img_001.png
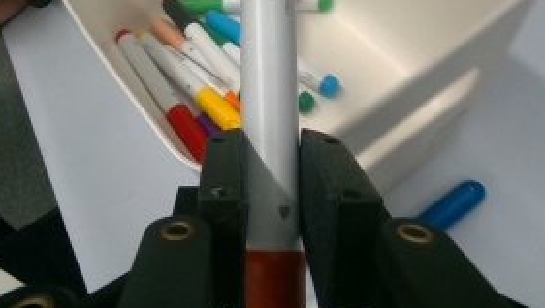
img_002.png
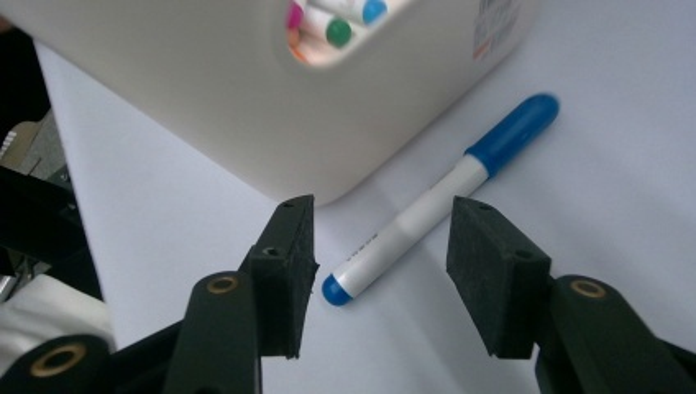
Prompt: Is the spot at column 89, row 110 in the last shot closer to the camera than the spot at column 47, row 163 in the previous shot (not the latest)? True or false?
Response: True.

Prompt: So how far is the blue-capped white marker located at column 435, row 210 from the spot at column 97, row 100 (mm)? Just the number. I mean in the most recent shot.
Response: 273

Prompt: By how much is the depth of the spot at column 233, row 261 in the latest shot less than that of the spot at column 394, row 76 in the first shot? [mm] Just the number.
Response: 123

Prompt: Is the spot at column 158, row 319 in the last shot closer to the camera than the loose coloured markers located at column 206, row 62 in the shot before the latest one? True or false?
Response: True.

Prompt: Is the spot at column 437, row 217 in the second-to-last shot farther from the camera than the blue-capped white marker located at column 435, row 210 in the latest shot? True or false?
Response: True.

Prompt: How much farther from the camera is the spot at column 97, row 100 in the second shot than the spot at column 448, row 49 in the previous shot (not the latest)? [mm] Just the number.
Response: 127

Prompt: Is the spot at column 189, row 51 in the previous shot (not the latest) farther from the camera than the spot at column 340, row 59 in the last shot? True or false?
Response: True.

